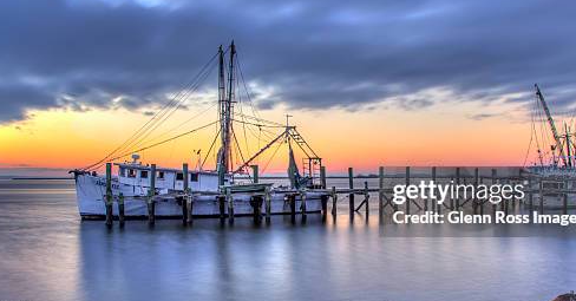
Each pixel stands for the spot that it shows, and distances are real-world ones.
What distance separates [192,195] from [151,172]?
359cm

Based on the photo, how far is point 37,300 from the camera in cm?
1926

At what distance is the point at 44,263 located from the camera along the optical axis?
27.0 meters

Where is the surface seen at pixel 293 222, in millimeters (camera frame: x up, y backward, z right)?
(-5859, -44597, 447)

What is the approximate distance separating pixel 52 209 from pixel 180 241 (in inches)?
1631

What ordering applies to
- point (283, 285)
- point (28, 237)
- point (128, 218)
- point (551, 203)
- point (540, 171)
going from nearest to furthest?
point (283, 285) < point (28, 237) < point (128, 218) < point (551, 203) < point (540, 171)

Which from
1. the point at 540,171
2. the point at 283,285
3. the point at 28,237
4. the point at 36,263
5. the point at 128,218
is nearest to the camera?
the point at 283,285

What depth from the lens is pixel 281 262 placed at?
1031 inches

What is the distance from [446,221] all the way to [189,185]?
21743 millimetres

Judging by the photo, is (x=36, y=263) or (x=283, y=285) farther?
(x=36, y=263)

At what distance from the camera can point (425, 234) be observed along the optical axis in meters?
36.4

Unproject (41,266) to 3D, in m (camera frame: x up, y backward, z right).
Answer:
(-5.42, -26.31, -11.53)

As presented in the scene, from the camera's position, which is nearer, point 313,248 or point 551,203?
point 313,248

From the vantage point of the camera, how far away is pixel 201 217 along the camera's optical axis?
4574 cm

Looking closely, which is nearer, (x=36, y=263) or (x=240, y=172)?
(x=36, y=263)

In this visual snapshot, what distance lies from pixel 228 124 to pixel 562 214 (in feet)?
101

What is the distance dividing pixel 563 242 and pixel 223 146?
27.0m

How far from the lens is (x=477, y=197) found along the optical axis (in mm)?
47600

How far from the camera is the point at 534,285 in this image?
20344 mm

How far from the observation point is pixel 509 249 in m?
28.6

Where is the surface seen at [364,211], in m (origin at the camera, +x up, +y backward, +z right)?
(-6.87, -60.91, 8.53)

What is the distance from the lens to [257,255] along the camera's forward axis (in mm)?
28317

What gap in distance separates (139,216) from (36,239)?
28.4 feet
